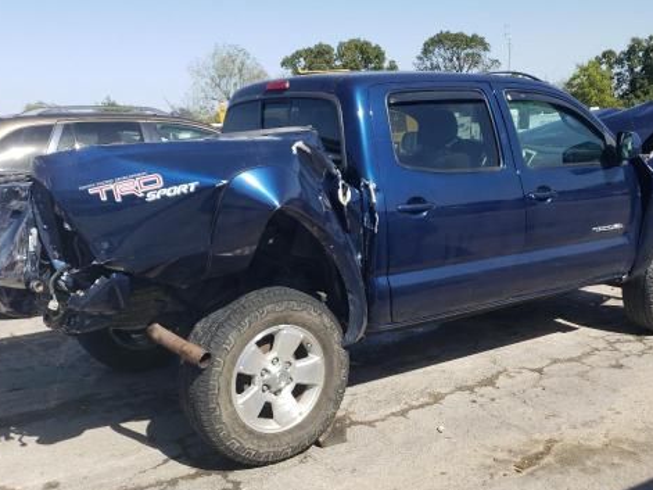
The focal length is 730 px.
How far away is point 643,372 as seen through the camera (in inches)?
185

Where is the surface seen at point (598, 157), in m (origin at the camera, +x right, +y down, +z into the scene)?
(1.87, -0.60, 5.00)

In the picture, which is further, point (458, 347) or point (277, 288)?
point (458, 347)

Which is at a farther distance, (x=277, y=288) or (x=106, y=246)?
(x=277, y=288)

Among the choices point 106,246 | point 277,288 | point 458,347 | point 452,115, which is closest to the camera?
point 106,246

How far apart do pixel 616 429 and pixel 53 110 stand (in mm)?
5466

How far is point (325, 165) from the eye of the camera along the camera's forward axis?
11.9 feet

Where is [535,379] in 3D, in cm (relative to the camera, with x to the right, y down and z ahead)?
(135, 87, 463)

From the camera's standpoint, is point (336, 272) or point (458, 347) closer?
point (336, 272)

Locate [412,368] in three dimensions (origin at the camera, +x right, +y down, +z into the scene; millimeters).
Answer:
(584, 838, 4887)

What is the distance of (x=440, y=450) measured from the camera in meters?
3.67

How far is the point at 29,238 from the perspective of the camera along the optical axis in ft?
11.1

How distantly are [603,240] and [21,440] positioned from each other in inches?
153

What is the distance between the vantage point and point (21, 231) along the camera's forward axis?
343 centimetres

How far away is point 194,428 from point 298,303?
768 millimetres

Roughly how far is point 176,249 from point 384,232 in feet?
3.92

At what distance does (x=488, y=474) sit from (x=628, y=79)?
5891 centimetres

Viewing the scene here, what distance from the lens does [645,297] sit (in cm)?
533

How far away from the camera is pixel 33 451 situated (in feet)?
12.3

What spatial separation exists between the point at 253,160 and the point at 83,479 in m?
1.73

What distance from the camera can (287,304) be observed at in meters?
3.49

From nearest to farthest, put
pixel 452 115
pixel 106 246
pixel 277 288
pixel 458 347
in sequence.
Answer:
pixel 106 246, pixel 277 288, pixel 452 115, pixel 458 347

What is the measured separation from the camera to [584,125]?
500cm
